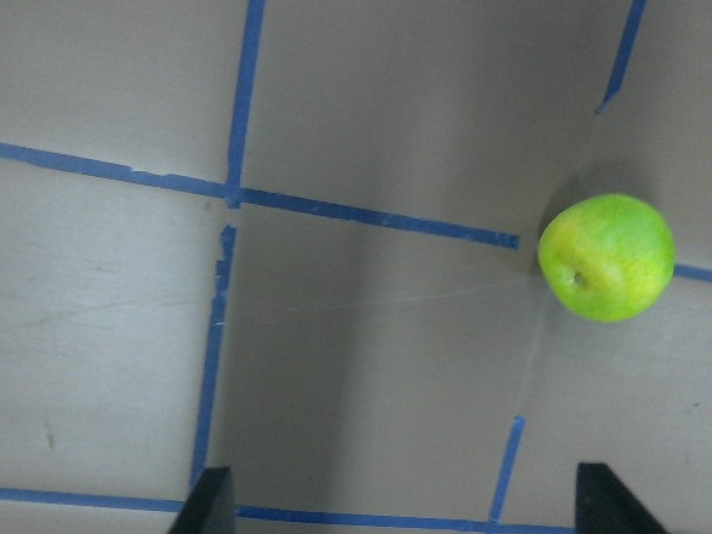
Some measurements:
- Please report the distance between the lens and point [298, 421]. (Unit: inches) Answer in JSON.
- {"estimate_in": 16.4}
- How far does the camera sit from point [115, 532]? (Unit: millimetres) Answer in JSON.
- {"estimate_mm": 418}
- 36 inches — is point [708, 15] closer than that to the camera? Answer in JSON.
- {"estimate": true}
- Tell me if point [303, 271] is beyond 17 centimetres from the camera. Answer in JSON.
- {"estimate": true}
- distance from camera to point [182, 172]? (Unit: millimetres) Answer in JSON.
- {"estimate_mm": 362}
